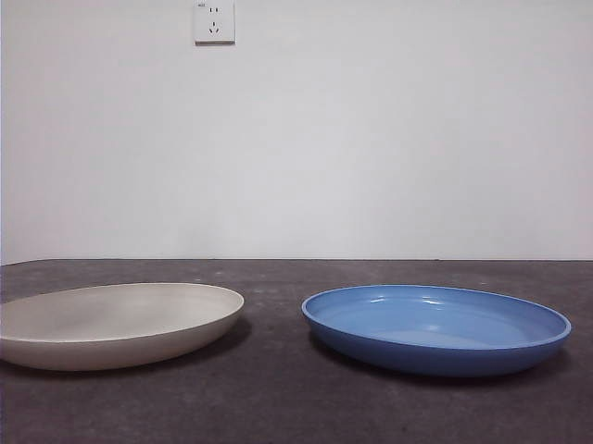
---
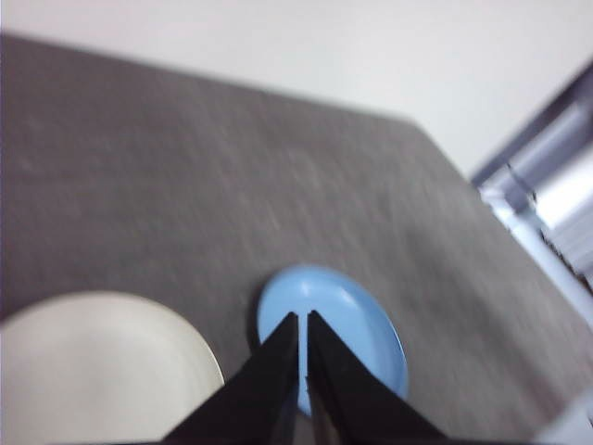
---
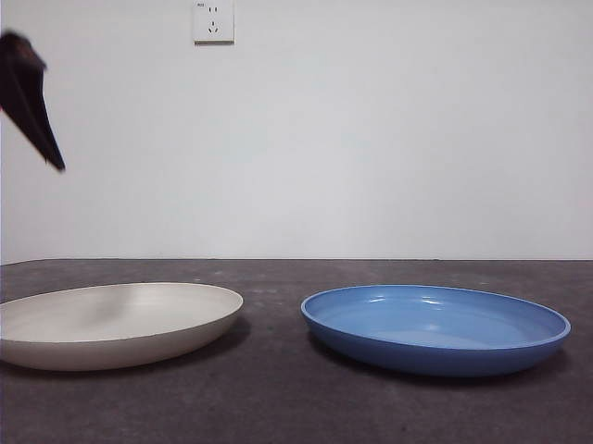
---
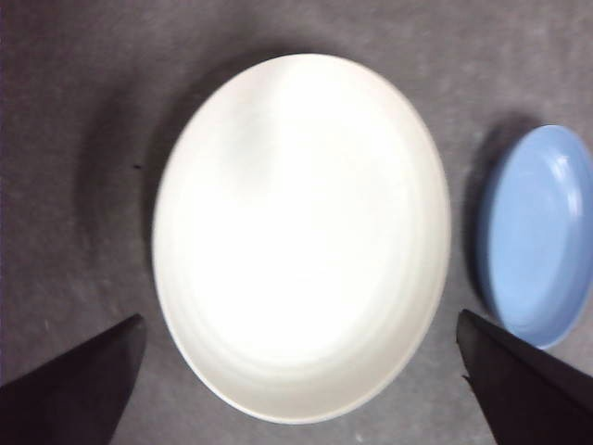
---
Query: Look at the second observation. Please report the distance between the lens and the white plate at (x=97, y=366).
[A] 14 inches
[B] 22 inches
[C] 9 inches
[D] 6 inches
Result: A
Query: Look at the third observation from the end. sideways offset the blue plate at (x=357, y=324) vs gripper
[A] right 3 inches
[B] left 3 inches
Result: A
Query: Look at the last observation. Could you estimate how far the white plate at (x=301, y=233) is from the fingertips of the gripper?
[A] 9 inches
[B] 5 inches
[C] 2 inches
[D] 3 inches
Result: B
